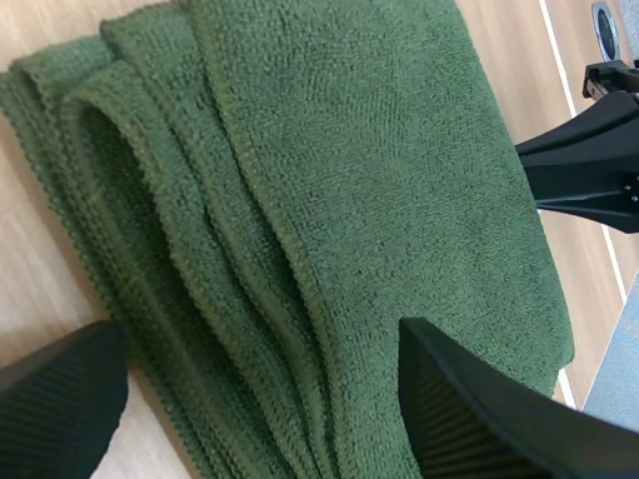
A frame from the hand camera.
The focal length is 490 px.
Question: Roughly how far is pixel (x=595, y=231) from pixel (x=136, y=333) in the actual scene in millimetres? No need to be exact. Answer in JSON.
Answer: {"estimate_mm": 392}

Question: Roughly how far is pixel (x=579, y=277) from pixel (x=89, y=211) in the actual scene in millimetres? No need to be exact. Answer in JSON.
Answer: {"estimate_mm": 354}

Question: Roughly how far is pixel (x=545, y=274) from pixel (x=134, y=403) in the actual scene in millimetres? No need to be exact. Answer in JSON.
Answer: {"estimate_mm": 179}

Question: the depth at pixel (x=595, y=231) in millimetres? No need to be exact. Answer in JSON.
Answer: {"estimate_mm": 400}

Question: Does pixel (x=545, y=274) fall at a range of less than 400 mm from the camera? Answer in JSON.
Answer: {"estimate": true}

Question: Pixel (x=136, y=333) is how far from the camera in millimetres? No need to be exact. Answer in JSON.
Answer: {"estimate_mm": 120}

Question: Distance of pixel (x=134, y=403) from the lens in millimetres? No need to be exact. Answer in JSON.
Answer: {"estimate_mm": 123}

